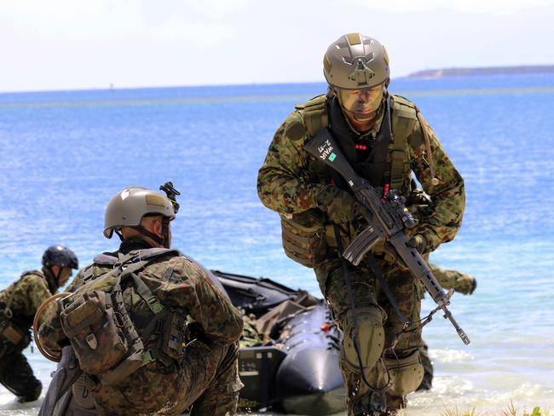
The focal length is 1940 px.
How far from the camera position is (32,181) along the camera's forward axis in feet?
219

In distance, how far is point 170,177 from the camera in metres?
68.1

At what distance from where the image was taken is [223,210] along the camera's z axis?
48.9m

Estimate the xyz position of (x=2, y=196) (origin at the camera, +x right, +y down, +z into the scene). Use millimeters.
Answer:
(-8114, -341, 57562)

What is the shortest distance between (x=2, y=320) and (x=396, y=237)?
23.5ft

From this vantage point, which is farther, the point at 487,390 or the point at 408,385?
the point at 487,390

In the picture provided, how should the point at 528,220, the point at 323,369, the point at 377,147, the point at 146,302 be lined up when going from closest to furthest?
the point at 146,302
the point at 377,147
the point at 323,369
the point at 528,220

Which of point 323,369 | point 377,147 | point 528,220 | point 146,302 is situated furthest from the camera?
point 528,220

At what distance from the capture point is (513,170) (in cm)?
6653

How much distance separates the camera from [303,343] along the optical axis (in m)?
16.8

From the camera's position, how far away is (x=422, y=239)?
35.1 feet

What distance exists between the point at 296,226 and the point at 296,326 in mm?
7273

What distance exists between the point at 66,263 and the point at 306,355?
2.40m

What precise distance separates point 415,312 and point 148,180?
5487 cm

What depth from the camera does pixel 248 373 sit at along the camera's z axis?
16.3 meters

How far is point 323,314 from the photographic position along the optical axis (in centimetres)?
1844

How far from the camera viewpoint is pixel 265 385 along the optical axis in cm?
1635

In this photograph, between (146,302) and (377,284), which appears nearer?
(146,302)

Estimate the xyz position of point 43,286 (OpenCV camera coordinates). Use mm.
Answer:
(-1994, 675, 16631)

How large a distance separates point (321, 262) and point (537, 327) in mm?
12040

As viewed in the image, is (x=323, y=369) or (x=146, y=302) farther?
(x=323, y=369)

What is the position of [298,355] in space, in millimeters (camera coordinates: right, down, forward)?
(182, 1233, 16307)

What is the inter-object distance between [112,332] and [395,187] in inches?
103
